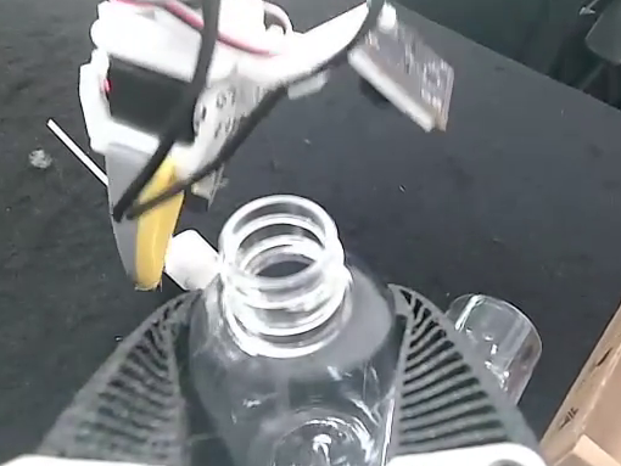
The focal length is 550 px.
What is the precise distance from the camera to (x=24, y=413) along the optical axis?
0.209m

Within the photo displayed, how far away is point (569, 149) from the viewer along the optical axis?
33.4 centimetres

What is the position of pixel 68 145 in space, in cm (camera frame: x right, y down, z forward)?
(-12.6, -4.6, 29.0)

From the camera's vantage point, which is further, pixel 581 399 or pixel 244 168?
pixel 244 168

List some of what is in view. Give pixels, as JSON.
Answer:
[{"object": "clear bottle", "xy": [281, 288]}]

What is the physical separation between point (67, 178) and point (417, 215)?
0.178 m

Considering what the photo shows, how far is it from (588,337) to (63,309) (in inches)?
9.19

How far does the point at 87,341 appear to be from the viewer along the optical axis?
0.749ft

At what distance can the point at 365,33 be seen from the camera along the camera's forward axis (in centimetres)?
15.5

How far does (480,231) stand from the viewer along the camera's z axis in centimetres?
28.8

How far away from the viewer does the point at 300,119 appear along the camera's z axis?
0.321 meters

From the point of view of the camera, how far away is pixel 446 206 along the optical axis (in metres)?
0.295

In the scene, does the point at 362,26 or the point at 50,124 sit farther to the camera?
the point at 50,124

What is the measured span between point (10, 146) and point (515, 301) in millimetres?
263

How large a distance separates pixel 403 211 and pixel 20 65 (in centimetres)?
23.6

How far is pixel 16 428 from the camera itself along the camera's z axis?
0.675ft

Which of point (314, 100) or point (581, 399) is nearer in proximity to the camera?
point (581, 399)

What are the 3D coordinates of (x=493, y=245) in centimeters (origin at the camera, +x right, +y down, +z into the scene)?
(9.4, 0.6, 28.3)
